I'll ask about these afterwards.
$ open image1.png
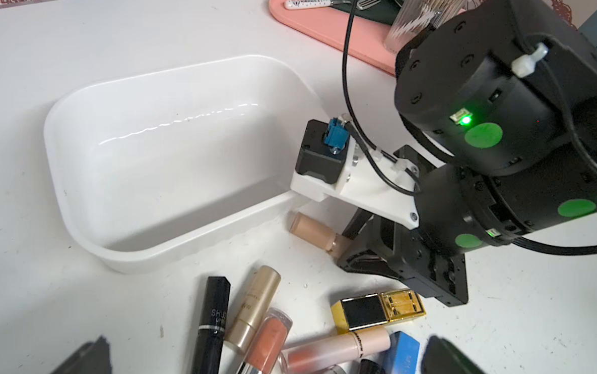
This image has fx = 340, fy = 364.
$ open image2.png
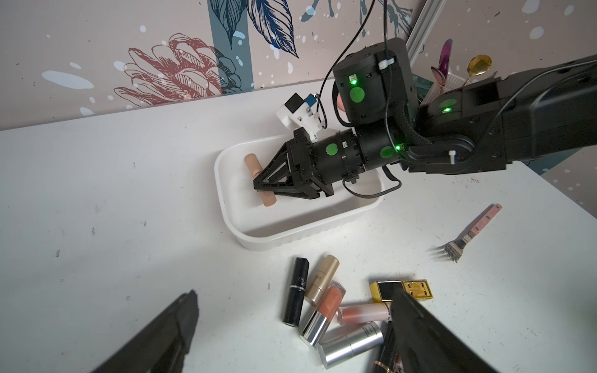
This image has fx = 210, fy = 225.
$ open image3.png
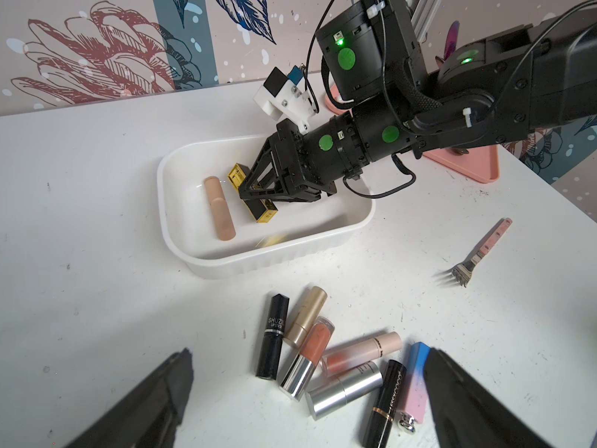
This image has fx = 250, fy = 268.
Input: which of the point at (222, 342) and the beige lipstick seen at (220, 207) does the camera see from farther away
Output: The beige lipstick seen at (220, 207).
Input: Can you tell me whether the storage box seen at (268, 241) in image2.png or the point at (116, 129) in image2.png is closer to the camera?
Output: The storage box seen at (268, 241) in image2.png.
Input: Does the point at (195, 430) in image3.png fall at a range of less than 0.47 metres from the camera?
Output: Yep.
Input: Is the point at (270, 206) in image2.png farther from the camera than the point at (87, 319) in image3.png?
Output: Yep.
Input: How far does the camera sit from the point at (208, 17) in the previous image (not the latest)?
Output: 0.443 metres.
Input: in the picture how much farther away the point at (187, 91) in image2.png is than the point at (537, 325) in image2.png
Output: 0.209 metres.
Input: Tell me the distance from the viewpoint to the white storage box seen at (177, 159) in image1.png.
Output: 0.336 metres.
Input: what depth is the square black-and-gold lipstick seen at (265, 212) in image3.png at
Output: 0.304 metres.
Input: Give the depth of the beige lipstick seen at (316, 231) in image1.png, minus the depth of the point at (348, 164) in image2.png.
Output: 0.066 metres.
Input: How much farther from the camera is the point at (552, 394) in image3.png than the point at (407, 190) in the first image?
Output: 0.046 metres.
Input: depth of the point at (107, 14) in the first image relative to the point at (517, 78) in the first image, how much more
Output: 0.278 metres.
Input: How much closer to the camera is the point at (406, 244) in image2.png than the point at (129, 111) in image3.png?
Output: 0.074 metres.
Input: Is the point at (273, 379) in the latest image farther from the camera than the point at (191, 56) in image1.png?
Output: Nope.
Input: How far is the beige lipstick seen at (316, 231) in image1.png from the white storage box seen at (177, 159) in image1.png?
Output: 0.154 metres.
